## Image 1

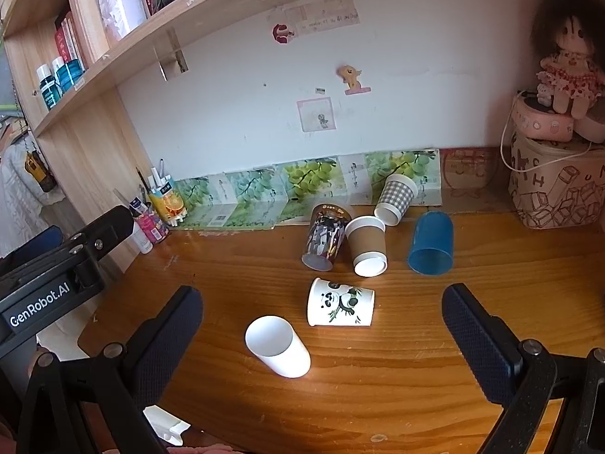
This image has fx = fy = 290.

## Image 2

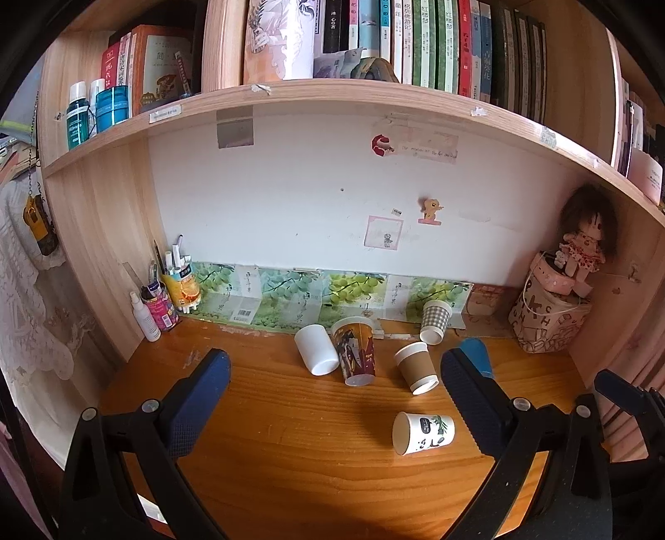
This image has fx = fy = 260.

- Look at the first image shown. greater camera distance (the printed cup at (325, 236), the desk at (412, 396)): the printed cup
